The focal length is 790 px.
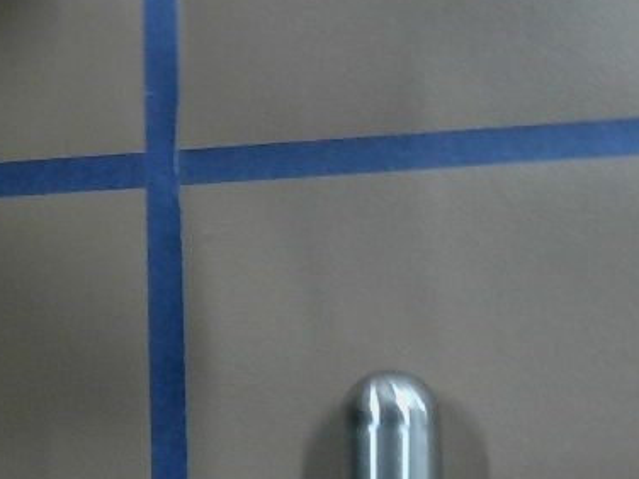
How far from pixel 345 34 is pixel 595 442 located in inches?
4.89

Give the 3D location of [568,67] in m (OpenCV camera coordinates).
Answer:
(0.065, -0.045, 0.204)

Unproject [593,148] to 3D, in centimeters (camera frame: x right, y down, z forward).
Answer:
(7.1, -2.3, 20.1)

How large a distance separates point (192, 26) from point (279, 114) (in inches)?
1.38

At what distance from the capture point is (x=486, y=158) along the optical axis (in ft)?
0.672

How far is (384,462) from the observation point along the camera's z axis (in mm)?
195

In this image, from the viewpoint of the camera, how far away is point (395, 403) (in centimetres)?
19.7

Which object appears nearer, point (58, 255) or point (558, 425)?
point (558, 425)

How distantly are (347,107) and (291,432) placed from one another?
3.41 inches

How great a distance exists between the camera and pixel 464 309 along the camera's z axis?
20.2 cm

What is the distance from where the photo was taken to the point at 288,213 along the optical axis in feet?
0.691

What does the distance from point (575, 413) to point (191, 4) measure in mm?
149

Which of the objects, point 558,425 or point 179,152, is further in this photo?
point 179,152

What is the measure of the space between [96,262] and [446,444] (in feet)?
0.343

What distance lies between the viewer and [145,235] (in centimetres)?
21.5

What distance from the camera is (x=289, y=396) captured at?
205 mm

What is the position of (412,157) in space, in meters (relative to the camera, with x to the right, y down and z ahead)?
(0.024, -0.022, 0.208)

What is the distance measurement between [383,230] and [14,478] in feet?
0.388

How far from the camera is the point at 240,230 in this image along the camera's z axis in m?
0.212

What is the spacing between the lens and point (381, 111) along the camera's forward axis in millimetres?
210
